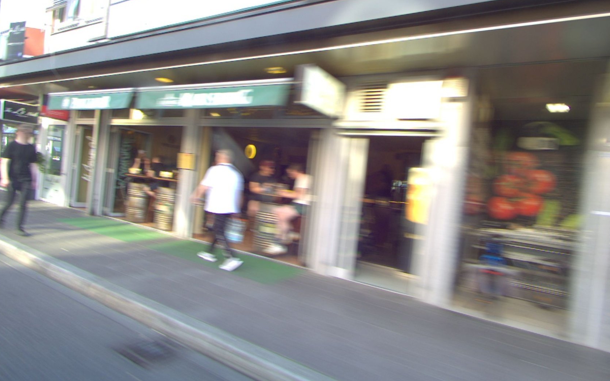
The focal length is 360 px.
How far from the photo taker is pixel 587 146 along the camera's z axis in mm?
6218

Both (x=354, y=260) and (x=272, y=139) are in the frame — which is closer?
(x=354, y=260)

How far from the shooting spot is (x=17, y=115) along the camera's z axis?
10238 millimetres

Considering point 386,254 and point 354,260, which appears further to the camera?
point 386,254

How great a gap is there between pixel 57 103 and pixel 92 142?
9.14ft

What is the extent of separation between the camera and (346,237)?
5486 mm

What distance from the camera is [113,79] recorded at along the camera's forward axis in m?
7.47

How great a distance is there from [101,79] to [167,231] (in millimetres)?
3353

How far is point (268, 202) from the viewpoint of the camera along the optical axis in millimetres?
6433

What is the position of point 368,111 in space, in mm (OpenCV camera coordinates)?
(933, -1116, 5292)

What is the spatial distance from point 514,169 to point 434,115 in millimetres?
3143

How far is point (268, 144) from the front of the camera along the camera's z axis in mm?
16916

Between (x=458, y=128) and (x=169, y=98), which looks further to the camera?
(x=169, y=98)

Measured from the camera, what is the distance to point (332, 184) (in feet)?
18.0

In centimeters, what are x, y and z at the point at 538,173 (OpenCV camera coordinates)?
(434, -30, 661)

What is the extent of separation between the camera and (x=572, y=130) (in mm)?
6325

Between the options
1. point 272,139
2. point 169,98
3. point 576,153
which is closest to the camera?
point 169,98

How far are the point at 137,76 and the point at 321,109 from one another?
4180 millimetres

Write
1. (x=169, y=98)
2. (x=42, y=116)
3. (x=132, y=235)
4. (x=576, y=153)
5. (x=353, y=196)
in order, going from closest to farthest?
(x=353, y=196) < (x=169, y=98) < (x=576, y=153) < (x=132, y=235) < (x=42, y=116)

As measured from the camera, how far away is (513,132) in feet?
22.4

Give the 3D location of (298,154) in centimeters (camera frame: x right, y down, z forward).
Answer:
(-30, -161, 1663)

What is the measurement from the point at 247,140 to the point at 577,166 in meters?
12.2

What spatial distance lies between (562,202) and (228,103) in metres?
5.99
